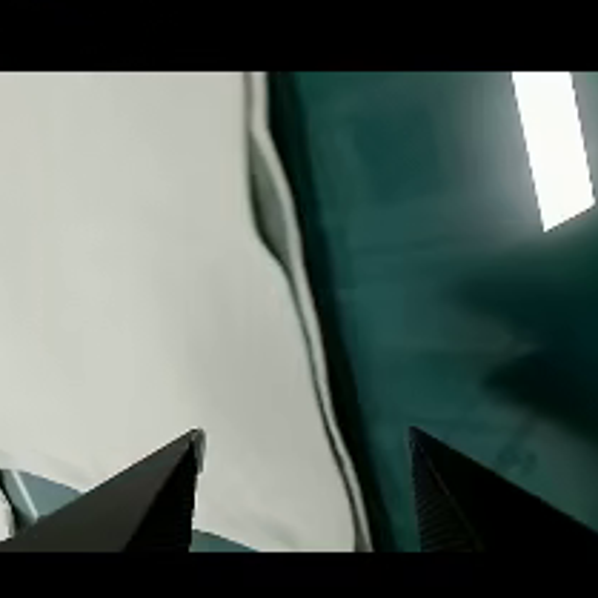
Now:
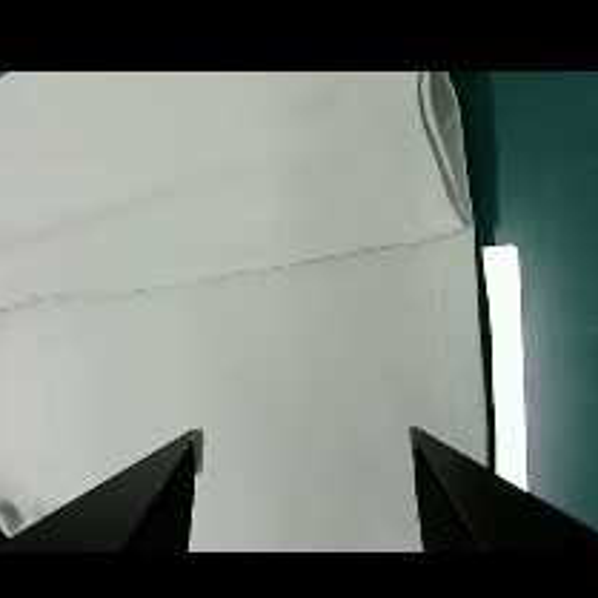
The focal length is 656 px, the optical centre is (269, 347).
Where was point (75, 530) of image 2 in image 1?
on the gripper
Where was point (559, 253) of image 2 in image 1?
out of view
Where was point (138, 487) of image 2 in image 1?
on the gripper
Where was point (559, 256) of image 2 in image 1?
out of view
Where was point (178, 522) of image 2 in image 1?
on the gripper
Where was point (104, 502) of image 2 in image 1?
on the gripper
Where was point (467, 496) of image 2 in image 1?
on the gripper
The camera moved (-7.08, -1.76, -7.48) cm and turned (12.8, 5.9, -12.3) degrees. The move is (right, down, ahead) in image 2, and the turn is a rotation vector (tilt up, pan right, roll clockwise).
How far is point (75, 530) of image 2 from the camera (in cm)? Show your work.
Same point in image 1: it moves with the camera, so can't triangulate
Depth ~ 11.2 cm
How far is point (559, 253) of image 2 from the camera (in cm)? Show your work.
Same point in image 1: out of view, so can't triangulate
Depth ~ 25.2 cm
